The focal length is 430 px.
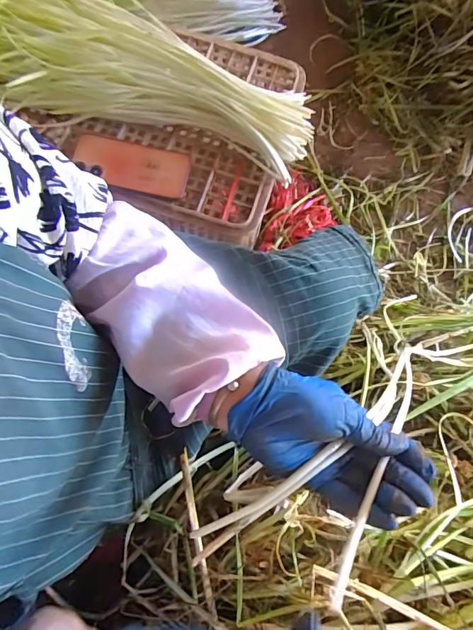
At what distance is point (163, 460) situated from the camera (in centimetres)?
45.0

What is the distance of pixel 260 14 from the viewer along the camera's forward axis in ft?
3.25

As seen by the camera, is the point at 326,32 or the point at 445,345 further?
the point at 326,32

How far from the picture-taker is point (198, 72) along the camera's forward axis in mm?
595

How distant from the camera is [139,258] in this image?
32.4 cm

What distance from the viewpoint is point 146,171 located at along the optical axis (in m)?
0.60

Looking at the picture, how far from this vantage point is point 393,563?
38.2 centimetres

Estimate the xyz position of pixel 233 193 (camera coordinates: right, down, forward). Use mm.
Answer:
(-5, -177, 625)

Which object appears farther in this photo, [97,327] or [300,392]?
[97,327]

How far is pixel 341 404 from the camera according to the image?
0.29 metres

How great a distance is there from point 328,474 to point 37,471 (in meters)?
0.19

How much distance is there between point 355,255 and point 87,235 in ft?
1.00

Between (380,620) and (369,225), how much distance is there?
72.0 centimetres

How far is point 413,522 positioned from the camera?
1.274ft

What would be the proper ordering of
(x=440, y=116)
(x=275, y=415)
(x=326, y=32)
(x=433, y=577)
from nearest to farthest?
(x=275, y=415) → (x=433, y=577) → (x=440, y=116) → (x=326, y=32)

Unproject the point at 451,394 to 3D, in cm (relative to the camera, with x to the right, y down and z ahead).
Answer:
(25.0, 9.3, 50.1)

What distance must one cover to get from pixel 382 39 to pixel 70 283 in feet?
3.38

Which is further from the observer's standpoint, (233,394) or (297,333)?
(297,333)

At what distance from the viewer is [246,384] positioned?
0.950 ft

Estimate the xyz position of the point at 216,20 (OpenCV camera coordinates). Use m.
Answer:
(-0.046, -0.669, 0.978)

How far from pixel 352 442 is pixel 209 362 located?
11.7cm

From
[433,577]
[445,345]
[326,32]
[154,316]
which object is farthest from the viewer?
[326,32]

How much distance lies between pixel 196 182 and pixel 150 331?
37.6 centimetres
